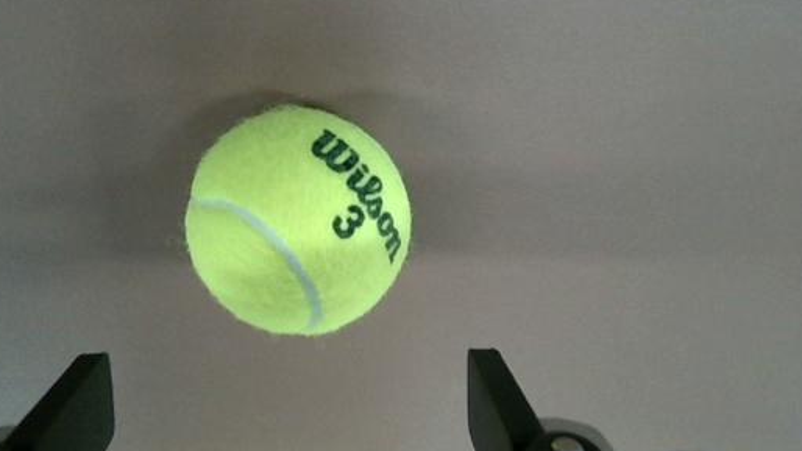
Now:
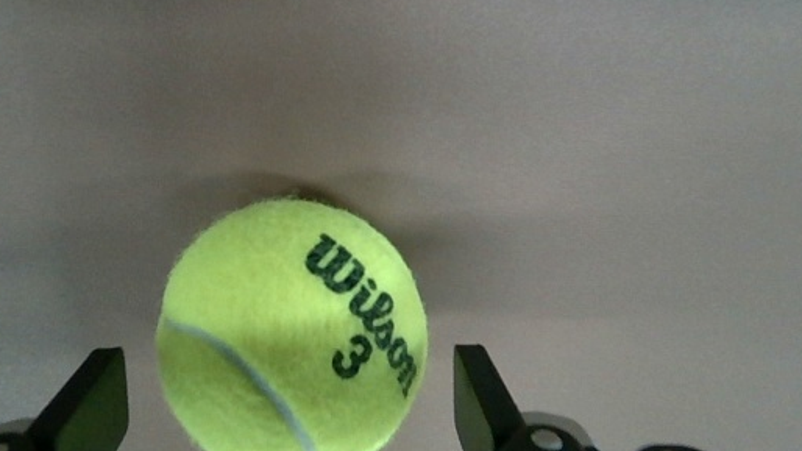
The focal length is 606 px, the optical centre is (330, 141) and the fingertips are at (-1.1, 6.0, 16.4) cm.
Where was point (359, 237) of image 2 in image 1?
[355, 135]
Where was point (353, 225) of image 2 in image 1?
[350, 127]
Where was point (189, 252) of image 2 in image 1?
[213, 147]
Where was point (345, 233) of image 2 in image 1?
[344, 130]
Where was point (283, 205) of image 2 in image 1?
[292, 108]
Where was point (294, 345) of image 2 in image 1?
[301, 211]
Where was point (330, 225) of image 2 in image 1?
[331, 124]
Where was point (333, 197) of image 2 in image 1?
[335, 110]
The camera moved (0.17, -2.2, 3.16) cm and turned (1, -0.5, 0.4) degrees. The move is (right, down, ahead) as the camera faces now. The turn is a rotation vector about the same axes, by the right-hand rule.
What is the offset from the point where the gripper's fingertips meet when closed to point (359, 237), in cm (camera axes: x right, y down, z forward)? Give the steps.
Match in image 1: (355, 135)
Lens distortion: small
With the camera's turn undone = (355, 135) rotated by (-1, 0.5, -0.4) degrees = (360, 145)
Parallax in y = 145 - 237 = -92 px
Pixels from centre = 145 - 141 = 4 px
Depth = (focal length * move down - pixels from centre * move ahead) / parallax = (606 * (-2.2) - 4 * 3.16) / (-92) = (-1333.2 - 12.64) / (-92) = -1345.84 / (-92) = 14.6 cm
Right of the camera = (x - centre x) * depth / focal length = (359 - 330) * 14.6 / 606 = 0.7 cm
Down from the camera = (y - centre y) * depth / focal length = (237 - 141) * 14.6 / 606 = 2.3 cm
Offset = (right, down, depth) - fingertips = (0.7, 2.3, 14.6) - (-1.1, 6.0, 16.4) = (1.8, -3.7, -1.8) cm
Between the fingers? no
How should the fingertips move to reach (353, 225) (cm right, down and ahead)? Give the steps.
Match in image 1: (350, 127)
Lens distortion: small
With the camera's turn undone = (350, 127) rotated by (-1, 0.5, -0.4) degrees = (355, 137)
Parallax in y = 137 - 225 = -88 px
Pixels from centre = 137 - 141 = -4 px
Depth = (focal length * move down - pixels from centre * move ahead) / parallax = (606 * (-2.2) - (-4) * 3.16) / (-88) = (-1333.2 - (-12.64)) / (-88) = -1320.56 / (-88) = 15.0 cm
Right of the camera = (x - centre x) * depth / focal length = (353 - 330) * 15.0 / 606 = 0.6 cm
Down from the camera = (y - centre y) * depth / focal length = (225 - 141) * 15.0 / 606 = 2.1 cm
Offset = (right, down, depth) - fingertips = (0.6, 2.1, 15.0) - (-1.1, 6.0, 16.4) = (1.7, -3.9, -1.4) cm
Between the fingers? no
